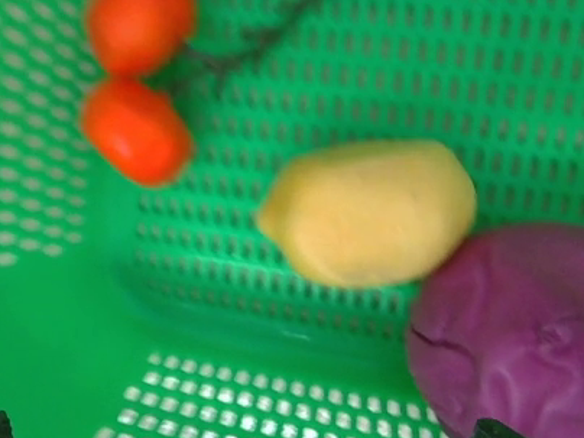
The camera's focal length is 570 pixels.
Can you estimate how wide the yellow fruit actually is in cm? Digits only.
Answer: 4.7
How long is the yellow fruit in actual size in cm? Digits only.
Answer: 7.0
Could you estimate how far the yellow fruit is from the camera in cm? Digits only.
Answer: 17.4
